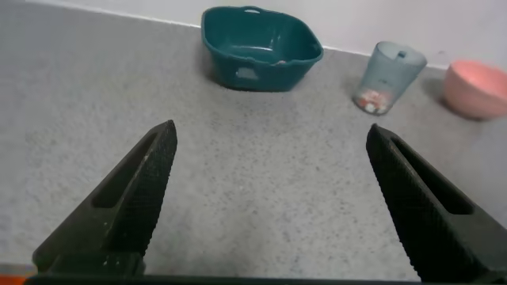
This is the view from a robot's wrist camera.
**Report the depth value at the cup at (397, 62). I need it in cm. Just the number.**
42.3

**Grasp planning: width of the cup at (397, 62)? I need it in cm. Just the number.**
7.5

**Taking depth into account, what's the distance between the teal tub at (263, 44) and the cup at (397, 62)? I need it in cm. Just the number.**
27.0

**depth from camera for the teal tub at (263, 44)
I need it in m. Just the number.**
0.564

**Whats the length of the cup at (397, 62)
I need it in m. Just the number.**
0.140

